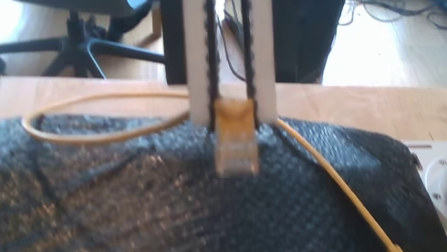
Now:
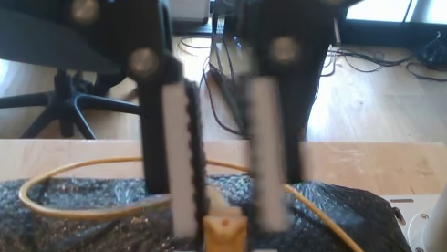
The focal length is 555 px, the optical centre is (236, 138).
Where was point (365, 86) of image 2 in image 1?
[384, 36]
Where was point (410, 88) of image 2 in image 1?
[430, 38]
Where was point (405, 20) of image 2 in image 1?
out of view
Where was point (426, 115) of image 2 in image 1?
[445, 66]
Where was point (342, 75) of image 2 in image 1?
[361, 24]
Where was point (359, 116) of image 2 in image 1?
[377, 66]
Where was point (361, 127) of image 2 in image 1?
[378, 77]
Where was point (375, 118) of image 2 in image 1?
[393, 68]
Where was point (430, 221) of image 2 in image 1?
out of view
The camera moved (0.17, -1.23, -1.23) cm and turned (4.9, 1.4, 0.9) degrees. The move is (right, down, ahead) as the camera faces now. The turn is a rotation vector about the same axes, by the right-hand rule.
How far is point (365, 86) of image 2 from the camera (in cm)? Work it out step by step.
In image 1: (384, 36)
Lens distortion: small
Without the rotation = (384, 36) rotated by (-4.9, -1.4, -0.9) degrees = (367, 83)
Disparity in y = 83 − 86 = -3 px, too small to triangulate
Depth by eye ≈ 225.6 cm
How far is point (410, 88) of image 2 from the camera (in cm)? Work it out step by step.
In image 1: (430, 38)
Lens distortion: small
Without the rotation = (430, 38) rotated by (-4.9, -1.4, -0.9) degrees = (412, 84)
Disparity in y = 84 − 88 = -4 px, too small to triangulate
Depth by eye ≈ 228.8 cm
